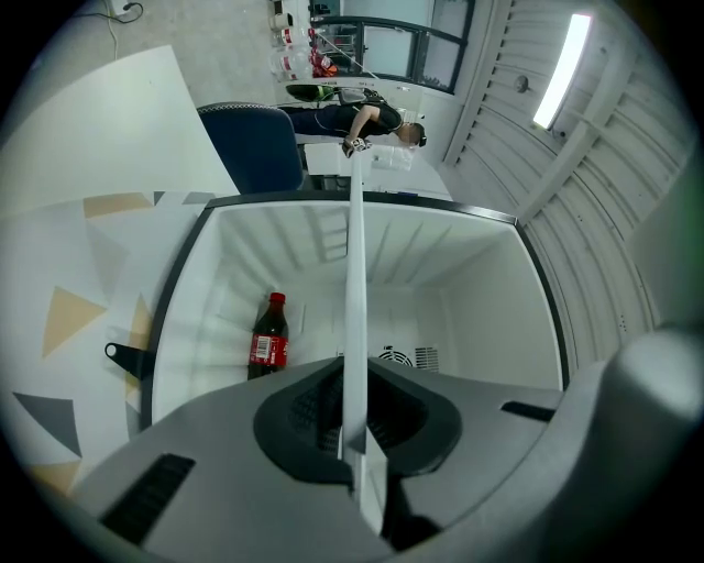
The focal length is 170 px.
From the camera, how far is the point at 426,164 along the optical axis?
2538mm

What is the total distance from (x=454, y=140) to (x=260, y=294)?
3466mm

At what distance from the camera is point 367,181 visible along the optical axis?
9.519 ft

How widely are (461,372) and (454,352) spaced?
40mm

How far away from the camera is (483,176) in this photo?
5.809 feet

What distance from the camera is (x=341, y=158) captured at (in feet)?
7.161

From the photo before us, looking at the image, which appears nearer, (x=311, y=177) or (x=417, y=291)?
(x=417, y=291)

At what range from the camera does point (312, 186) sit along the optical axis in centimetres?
278.3

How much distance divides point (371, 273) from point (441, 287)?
167 millimetres

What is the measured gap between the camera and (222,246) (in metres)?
0.179

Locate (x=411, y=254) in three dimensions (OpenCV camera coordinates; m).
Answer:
(0.091, -0.036, 0.238)

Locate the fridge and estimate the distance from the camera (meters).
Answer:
[484,286], 0.221 meters

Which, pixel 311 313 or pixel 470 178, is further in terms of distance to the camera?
pixel 470 178

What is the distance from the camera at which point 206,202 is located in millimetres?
189

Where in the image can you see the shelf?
[354,264]

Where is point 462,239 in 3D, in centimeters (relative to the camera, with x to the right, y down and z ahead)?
(15.4, -5.5, 20.1)

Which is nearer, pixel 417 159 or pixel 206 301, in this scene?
pixel 206 301

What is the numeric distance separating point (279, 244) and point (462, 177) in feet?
10.704

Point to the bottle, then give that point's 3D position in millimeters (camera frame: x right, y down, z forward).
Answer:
(267,338), at (-130, 93, 237)

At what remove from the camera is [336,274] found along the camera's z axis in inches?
11.66
